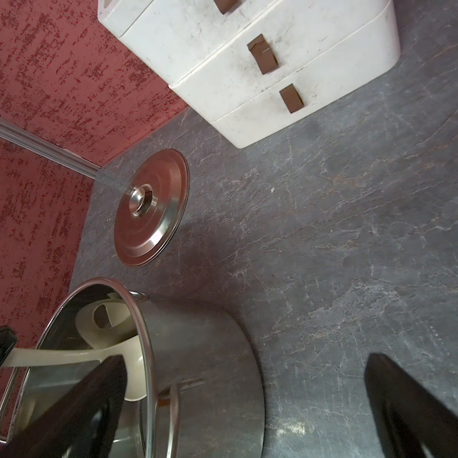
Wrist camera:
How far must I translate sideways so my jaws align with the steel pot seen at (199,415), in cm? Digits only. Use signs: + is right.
-3.7
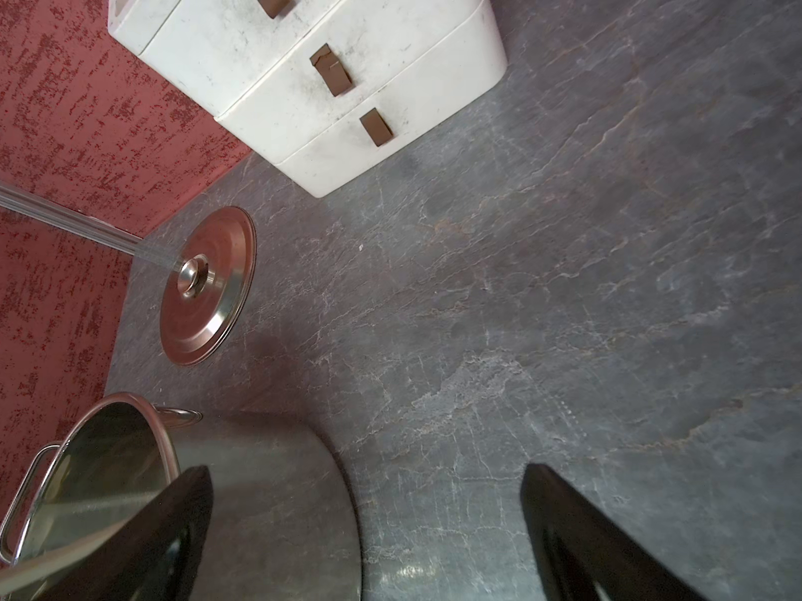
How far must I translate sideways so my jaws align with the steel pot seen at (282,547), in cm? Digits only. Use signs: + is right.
-5.3
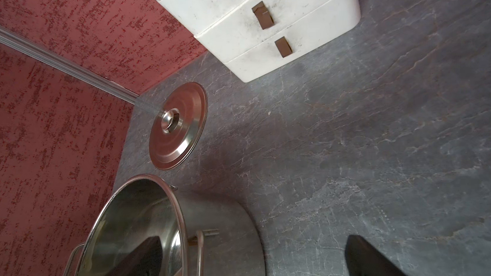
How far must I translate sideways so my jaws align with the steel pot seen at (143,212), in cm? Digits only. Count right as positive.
-20.0
